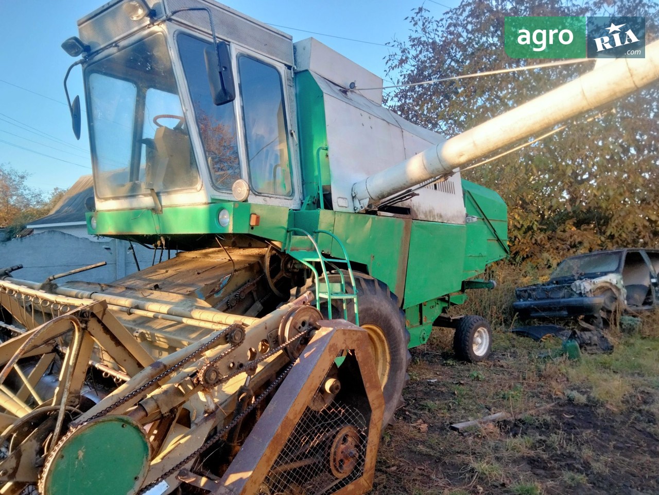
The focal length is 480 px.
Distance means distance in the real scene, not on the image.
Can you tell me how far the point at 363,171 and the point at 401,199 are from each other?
45cm

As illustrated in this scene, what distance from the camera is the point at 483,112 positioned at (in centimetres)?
1177

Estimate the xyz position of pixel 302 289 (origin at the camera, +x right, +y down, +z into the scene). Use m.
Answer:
(-0.20, 0.31, 3.58)

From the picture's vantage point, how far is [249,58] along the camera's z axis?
376 cm

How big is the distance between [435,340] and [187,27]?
5.63m

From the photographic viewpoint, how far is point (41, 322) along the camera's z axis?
3.99 m

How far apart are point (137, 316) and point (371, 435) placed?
1915mm

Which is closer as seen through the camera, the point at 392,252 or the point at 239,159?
the point at 239,159

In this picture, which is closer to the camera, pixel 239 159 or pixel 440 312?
pixel 239 159

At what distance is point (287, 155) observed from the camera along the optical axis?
13.2 feet

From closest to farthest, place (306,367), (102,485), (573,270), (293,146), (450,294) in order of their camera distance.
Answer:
(102,485), (306,367), (293,146), (450,294), (573,270)

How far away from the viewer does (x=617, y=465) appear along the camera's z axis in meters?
3.34

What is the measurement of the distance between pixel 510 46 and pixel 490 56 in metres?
0.90

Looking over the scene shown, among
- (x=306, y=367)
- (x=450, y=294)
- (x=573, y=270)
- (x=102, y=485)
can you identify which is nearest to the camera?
(x=102, y=485)

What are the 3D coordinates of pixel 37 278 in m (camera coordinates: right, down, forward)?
(-5.88, 0.63, 9.69)

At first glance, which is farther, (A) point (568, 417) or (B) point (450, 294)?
(B) point (450, 294)

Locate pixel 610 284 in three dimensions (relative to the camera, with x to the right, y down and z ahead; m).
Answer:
(4.41, 0.59, 7.54)

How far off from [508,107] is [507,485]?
402 inches

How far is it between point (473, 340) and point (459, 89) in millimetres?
8184

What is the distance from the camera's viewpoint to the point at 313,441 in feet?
8.79

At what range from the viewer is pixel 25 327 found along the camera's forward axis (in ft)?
13.2

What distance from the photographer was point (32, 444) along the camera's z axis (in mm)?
1906

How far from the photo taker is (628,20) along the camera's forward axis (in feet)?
35.7
